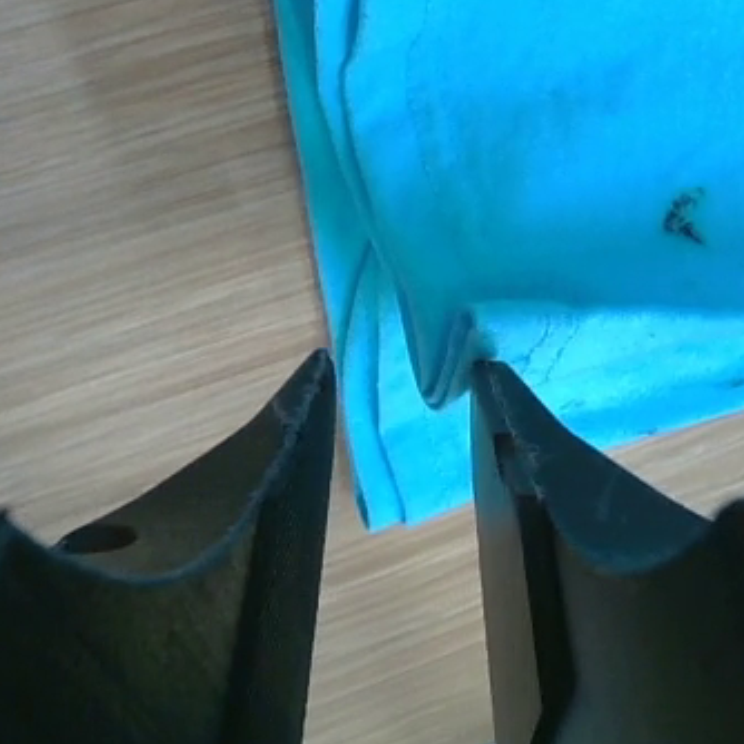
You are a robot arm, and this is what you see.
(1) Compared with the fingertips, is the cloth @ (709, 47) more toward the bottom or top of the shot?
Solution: Top.
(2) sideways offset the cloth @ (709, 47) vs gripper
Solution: Right: 6.0cm.
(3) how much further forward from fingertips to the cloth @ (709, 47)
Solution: 6.3cm.
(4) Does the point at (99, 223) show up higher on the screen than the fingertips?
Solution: Yes.
